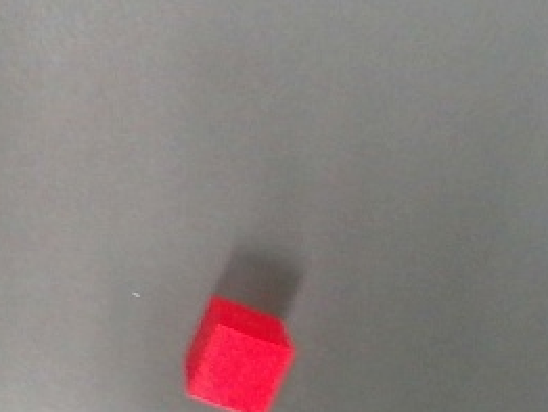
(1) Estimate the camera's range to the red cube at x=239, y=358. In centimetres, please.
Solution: 33.9
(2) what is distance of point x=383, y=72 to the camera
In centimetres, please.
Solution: 35.2
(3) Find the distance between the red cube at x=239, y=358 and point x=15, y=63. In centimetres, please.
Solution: 15.5
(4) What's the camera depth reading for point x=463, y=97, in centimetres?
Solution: 36.0
